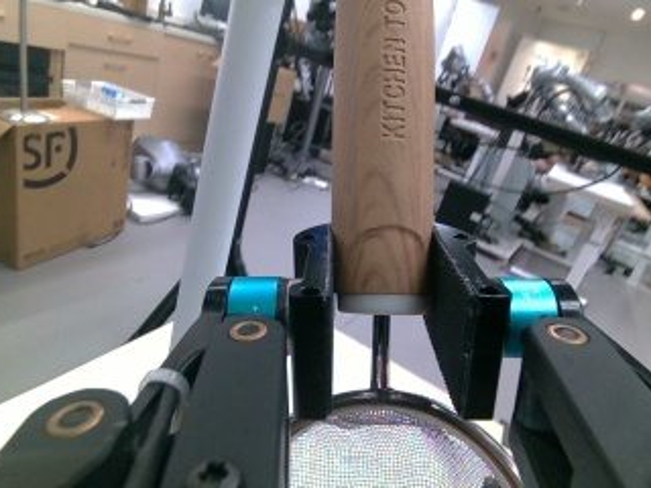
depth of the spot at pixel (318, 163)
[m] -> 3.90
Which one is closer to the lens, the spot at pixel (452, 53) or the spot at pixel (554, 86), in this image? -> spot at pixel (554, 86)
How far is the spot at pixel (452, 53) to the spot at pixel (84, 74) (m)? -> 3.72
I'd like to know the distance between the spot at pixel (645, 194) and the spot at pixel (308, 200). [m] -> 2.73
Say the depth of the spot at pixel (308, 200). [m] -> 3.24
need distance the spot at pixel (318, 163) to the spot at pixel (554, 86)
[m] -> 2.00
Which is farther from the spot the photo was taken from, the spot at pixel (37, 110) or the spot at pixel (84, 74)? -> spot at pixel (84, 74)
